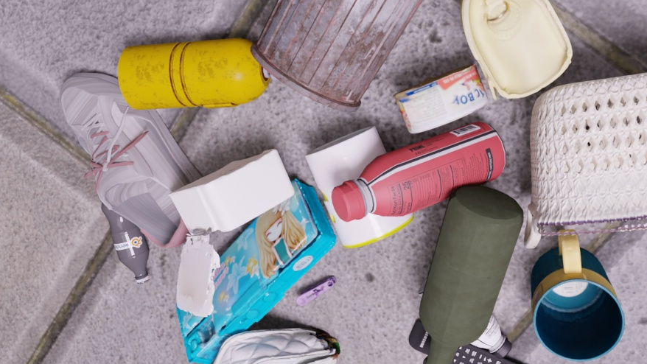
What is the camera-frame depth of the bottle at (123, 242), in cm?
80.3
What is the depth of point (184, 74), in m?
0.681
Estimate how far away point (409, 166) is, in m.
0.622
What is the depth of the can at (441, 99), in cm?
66.6
